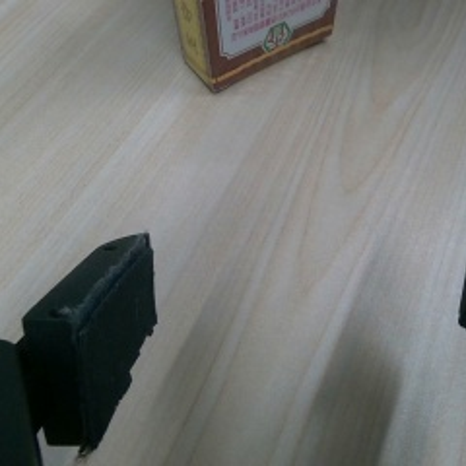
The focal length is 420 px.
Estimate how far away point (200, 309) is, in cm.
12.7
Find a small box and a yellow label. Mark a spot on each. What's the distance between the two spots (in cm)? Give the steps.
Small box: pixel (241, 33), depth: about 15.2 cm
Yellow label: pixel (191, 37), depth: about 15.3 cm
Gap in the image plane: about 1.8 cm
Depth gap = 15.3 - 15.2 = 0.1 cm
Distance = sqrt(gap in the image plane^2 + depth gap^2) = sqrt(1.8^2 + 0.1^2) = 1.8 cm
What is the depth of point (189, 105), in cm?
16.1
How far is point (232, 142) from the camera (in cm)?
15.5
